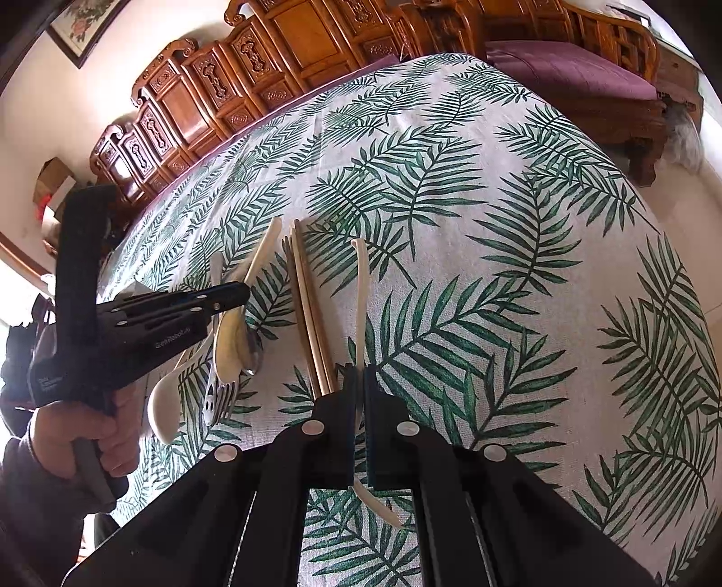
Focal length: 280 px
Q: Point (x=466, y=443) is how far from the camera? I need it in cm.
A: 12.5 cm.
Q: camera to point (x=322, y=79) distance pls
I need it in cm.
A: 87.3 cm.
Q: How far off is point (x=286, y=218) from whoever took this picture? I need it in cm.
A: 27.5 cm.
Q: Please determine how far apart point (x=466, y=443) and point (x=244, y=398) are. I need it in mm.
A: 161 mm.
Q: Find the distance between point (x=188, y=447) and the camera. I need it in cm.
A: 19.7 cm.
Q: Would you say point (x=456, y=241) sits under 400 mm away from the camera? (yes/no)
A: Yes.
